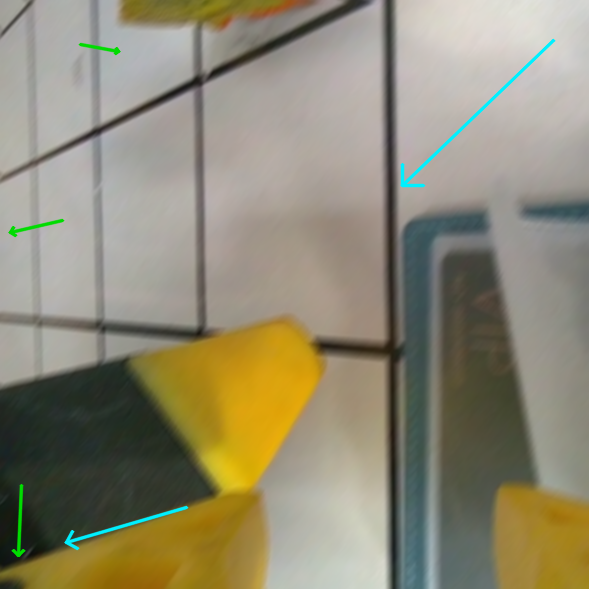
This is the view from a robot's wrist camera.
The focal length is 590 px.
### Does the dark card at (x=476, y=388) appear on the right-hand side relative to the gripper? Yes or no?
Yes

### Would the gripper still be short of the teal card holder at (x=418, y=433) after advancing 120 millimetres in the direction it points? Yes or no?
No

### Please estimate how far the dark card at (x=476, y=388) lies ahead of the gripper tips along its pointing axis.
Approx. 49 millimetres

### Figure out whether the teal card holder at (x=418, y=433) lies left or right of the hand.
Right

